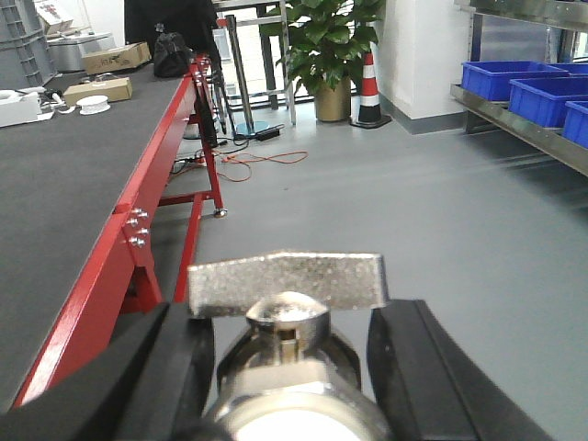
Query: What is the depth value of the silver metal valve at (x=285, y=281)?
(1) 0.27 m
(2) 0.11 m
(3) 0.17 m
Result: (2) 0.11 m
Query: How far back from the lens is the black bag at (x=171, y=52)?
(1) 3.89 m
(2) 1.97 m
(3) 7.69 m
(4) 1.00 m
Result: (2) 1.97 m
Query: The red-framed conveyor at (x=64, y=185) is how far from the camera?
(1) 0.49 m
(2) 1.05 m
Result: (2) 1.05 m
